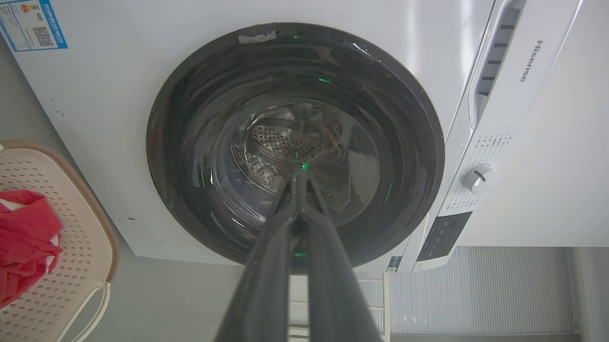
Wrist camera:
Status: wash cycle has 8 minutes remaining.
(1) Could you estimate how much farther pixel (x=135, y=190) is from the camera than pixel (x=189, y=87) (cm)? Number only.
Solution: 16.6
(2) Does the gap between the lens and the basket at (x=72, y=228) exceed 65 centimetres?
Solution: no
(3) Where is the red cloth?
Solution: In the beige basket
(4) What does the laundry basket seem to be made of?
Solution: Plastic
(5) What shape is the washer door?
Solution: The washer door is round.
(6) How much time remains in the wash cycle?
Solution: 8 minutes
